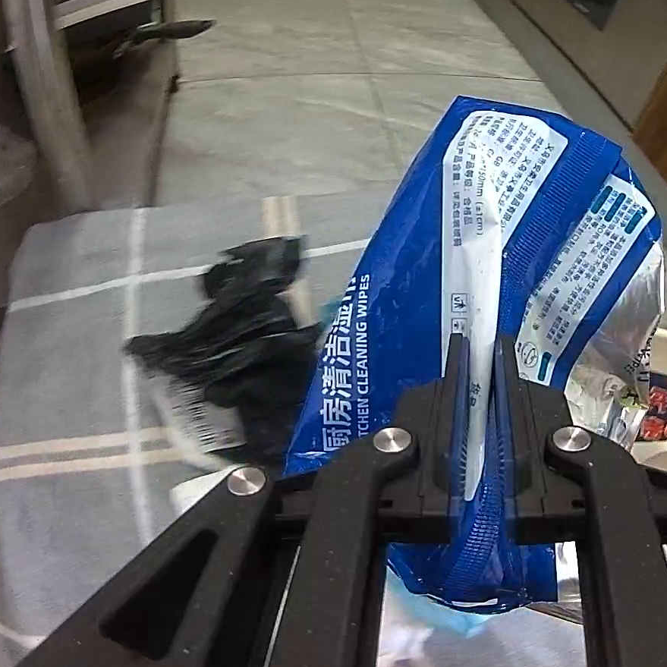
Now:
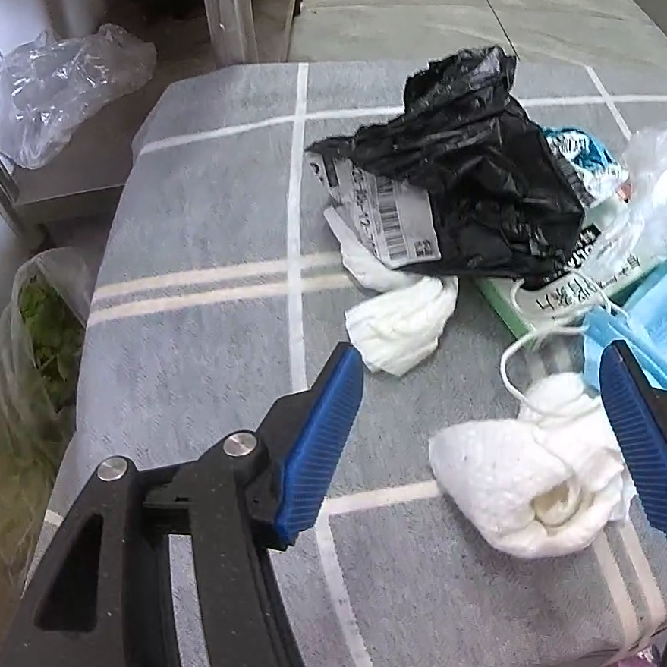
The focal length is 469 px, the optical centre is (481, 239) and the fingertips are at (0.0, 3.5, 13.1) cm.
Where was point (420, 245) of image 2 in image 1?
[224, 434]
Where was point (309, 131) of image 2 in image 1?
[142, 296]
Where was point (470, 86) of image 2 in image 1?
[246, 292]
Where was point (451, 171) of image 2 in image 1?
[228, 391]
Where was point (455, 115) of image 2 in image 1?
[239, 319]
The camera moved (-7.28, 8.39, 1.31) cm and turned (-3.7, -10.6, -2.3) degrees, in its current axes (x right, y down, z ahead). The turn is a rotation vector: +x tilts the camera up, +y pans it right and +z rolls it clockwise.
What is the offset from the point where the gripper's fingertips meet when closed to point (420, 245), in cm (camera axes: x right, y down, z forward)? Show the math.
Same point in image 1: (224, 434)
Lens distortion: too large to triangulate
Depth by eye ≈ 22.8 cm
Right of the camera = (x - centre x) × depth / focal length = (420 - 481) × 22.8 / 469 = -3.0 cm
Down from the camera = (y - centre y) × depth / focal length = (245 - 239) × 22.8 / 469 = 0.3 cm
From the fingertips = (right, down, depth) - fingertips = (-3.0, 0.3, 22.8) - (0.0, 3.5, 13.1) = (-3.0, -3.2, 9.7) cm
Would closing now pinch that exact spot? no
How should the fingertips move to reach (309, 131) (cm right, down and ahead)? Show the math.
Same point in image 1: (142, 296)
Lens distortion: too large to triangulate
Depth by eye ≈ 29.1 cm
Right of the camera ≈ -11.4 cm
Down from the camera ≈ -7.2 cm
From the fingertips = (right, down, depth) - fingertips = (-11.4, -7.2, 29.1) - (0.0, 3.5, 13.1) = (-11.4, -10.7, 16.0) cm
Would closing now pinch that exact spot? no
